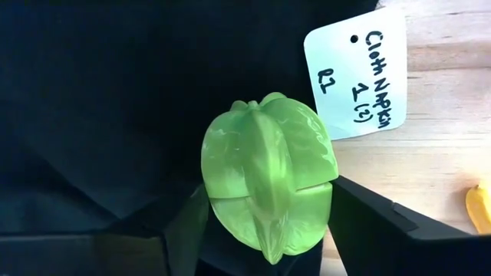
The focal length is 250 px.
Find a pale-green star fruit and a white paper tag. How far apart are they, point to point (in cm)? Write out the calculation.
Pale-green star fruit: at (268, 184), depth: about 8.4 cm
White paper tag: at (357, 73), depth: about 9.8 cm
Gap in the image plane: about 5.5 cm
Depth gap = 9.8 - 8.4 = 1.4 cm
Distance = sqrt(gap in the image plane^2 + depth gap^2) = sqrt(5.5^2 + 1.4^2) = 5.7 cm
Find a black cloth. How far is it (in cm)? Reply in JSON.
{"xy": [116, 100], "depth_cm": 10.8}
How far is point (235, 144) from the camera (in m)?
0.091
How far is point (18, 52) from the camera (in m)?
0.098
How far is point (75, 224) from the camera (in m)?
0.130
